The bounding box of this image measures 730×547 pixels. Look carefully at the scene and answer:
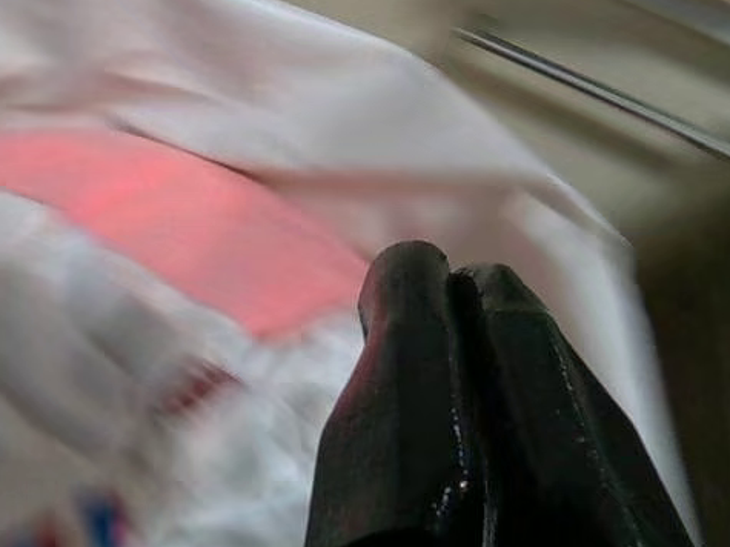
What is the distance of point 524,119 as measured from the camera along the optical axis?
0.41 m

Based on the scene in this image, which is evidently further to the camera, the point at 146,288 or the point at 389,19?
the point at 389,19

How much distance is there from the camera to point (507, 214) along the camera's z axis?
31.8 centimetres

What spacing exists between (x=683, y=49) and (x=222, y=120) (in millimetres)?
278

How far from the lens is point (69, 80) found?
1.190 feet

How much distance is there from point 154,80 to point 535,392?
1.180 feet

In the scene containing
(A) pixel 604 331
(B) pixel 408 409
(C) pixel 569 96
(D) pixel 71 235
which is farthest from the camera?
(C) pixel 569 96

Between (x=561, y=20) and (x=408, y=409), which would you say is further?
(x=561, y=20)

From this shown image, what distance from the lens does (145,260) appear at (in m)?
0.34

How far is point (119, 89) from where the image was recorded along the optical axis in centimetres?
37.3

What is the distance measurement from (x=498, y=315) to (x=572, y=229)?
232 millimetres

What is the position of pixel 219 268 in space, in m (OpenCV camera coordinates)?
(-0.082, -0.004, 0.354)

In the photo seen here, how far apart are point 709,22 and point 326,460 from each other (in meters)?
0.37

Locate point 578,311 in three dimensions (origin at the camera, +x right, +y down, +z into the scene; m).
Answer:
(0.091, 0.016, 0.264)

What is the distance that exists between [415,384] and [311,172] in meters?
0.33

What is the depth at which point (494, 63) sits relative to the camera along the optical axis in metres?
0.39

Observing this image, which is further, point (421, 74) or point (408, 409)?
point (421, 74)

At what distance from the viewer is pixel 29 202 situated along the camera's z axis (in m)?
0.32

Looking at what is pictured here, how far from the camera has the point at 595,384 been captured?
66mm

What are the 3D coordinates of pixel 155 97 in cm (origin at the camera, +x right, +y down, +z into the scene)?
(-12.6, -10.6, 37.7)

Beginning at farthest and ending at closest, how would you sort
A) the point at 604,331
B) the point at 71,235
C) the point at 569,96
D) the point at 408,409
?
the point at 569,96
the point at 71,235
the point at 604,331
the point at 408,409

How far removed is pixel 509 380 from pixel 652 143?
378 mm

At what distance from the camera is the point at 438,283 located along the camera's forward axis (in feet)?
0.27
